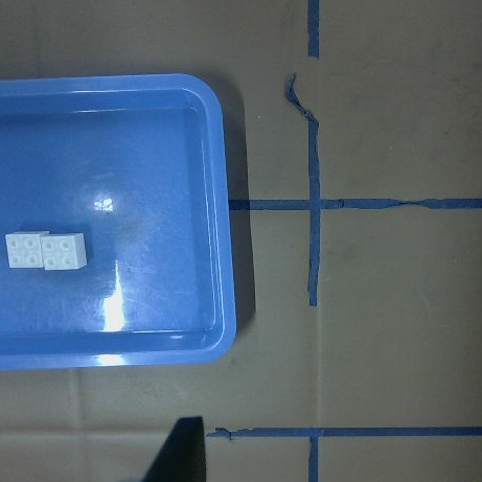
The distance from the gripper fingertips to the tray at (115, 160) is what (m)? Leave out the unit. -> 0.385
